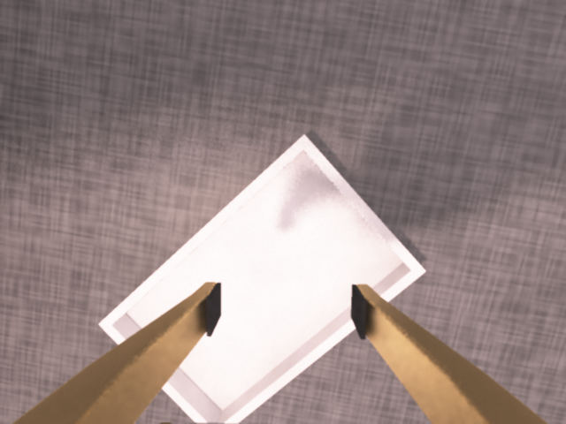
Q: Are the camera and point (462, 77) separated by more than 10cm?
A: Yes.
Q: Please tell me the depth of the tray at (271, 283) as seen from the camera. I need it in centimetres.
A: 28.8cm.
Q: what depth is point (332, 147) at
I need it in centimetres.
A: 27.3cm.
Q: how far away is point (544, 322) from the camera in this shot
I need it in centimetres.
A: 28.4cm.
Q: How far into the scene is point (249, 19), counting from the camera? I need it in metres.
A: 0.263m.
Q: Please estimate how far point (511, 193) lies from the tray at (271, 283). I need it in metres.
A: 0.202m.
